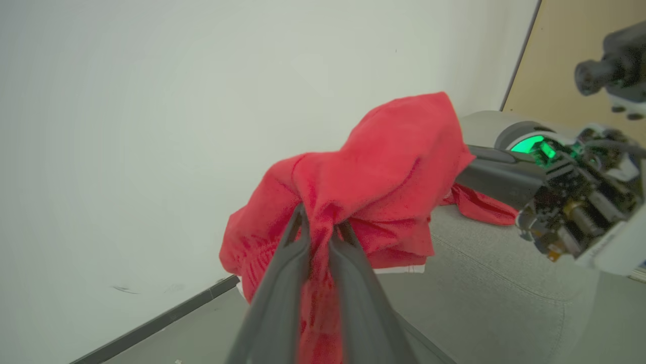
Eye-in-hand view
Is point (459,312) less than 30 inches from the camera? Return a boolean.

True

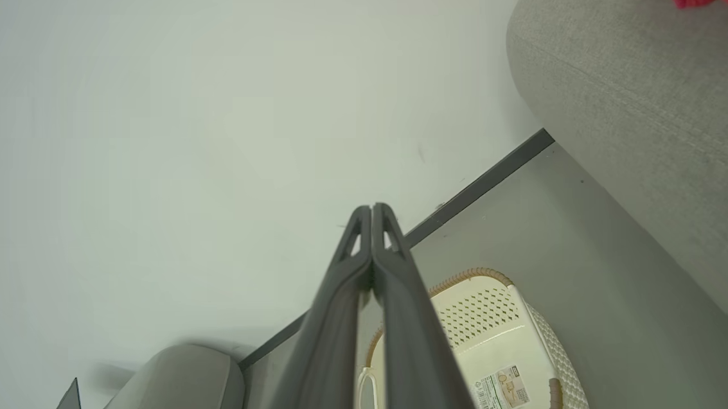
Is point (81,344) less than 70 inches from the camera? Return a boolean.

True

